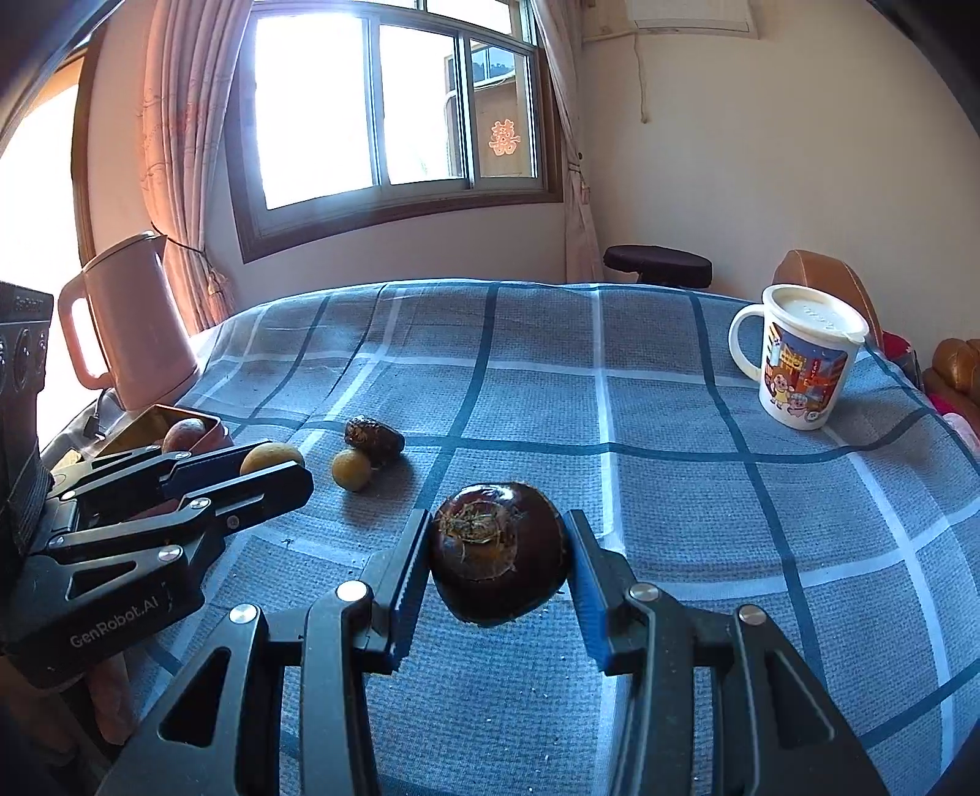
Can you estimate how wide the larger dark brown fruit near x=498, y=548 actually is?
3.9 cm

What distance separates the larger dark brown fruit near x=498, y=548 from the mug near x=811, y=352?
25.9 cm

